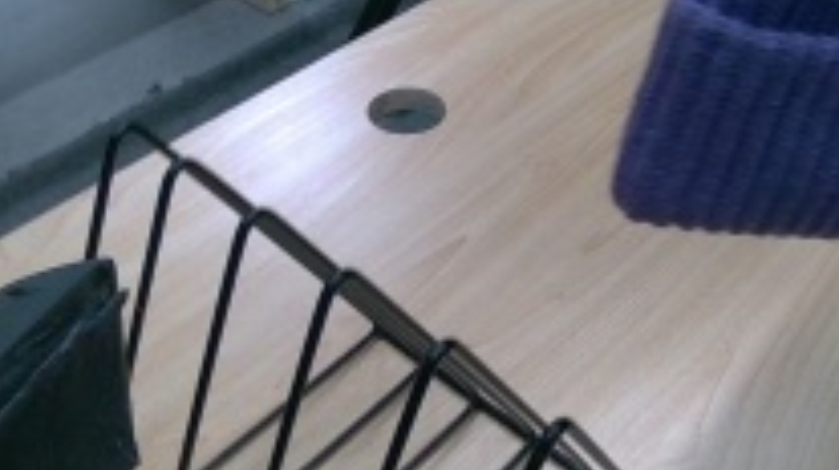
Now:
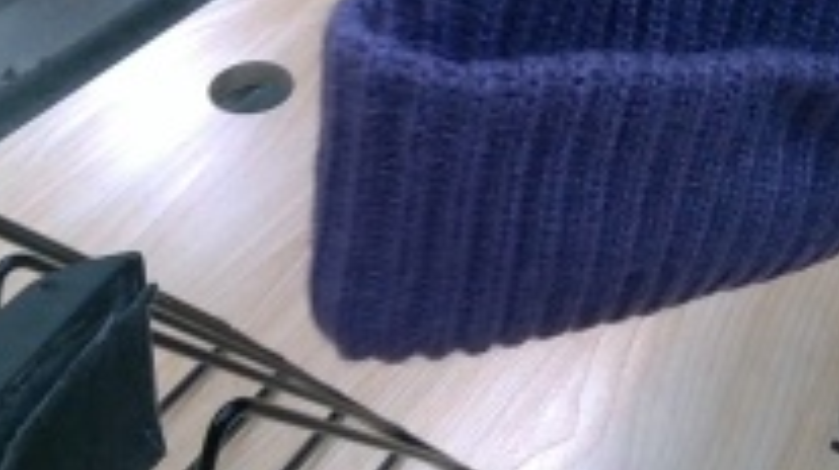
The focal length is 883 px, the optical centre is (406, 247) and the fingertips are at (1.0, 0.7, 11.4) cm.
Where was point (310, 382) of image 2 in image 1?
[462, 365]
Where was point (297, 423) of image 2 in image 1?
[441, 408]
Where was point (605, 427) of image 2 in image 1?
[725, 453]
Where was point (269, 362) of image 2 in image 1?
[424, 344]
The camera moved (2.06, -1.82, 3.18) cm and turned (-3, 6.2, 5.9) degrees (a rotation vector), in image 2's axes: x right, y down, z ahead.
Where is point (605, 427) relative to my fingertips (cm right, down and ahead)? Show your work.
In image 1: (725, 453)
Lens distortion: small
Without the rotation = (725, 453) rotated by (3, -6.2, -5.9) degrees = (634, 371)
Disparity in y = 371 - 427 = -56 px
Pixels from centre = 371 - 247 = 124 px
Depth = (focal length × move down - pixels from centre × move ahead) / disparity = (883 × (-1.82) - 124 × 3.18) / (-56) = (-1607.06 - 394.32) / (-56) = -2001.38 / (-56) = 35.7 cm
Right of the camera = (x - centre x) × depth / focal length = (605 - 406) × 35.7 / 883 = 8.0 cm
Down from the camera = (y - centre y) × depth / focal length = (427 - 247) × 35.7 / 883 = 7.3 cm
Offset = (right, down, depth) - fingertips = (8.0, 7.3, 35.7) - (1.0, 0.7, 11.4) = (7.0, 6.6, 24.3) cm
If I closed now, would that point be between the fingertips? no
